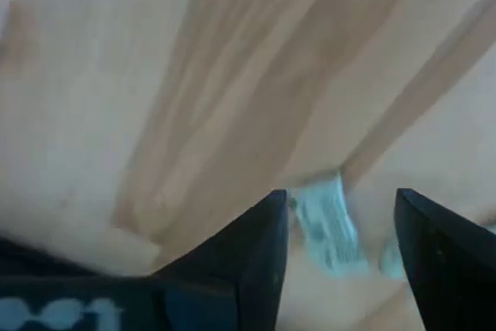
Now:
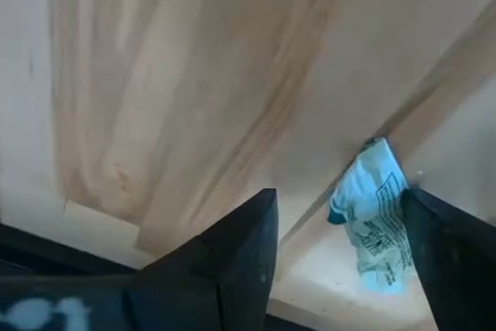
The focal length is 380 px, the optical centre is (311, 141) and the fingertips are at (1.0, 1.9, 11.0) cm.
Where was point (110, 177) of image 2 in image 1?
[156, 204]
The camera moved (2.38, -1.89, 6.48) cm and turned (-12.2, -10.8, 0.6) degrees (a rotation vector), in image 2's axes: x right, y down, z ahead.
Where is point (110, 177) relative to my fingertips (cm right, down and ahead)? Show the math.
Same point in image 1: (156, 204)
Lens distortion: small
Corrected for the turn = (156, 204) rotated by (12.2, 10.8, -0.6) degrees = (236, 122)
Parallax in x = 236 − 110 = 126 px
Pixels from centre = 236 − 311 = -75 px
Depth = (focal length × move right − pixels from centre × move ahead) ÷ parallax = (380 × 2.38 − (-75) × 6.48) ÷ 126 = (904.4 − (-486)) ÷ 126 = 1390.4 ÷ 126 = 11.0 cm
Right of the camera = (x − centre x) × depth ÷ focal length = (110 − 311) × 11.0 ÷ 380 = -5.8 cm
Down from the camera = (y − centre y) × depth ÷ focal length = (177 − 141) × 11.0 ÷ 380 = 1.0 cm
From the fingertips = (right, down, depth) − fingertips = (-5.8, 1.0, 11.0) − (1.0, 1.9, 11.0) = (-6.8, -0.9, 0.0) cm
Is that point where the fingertips would close? no
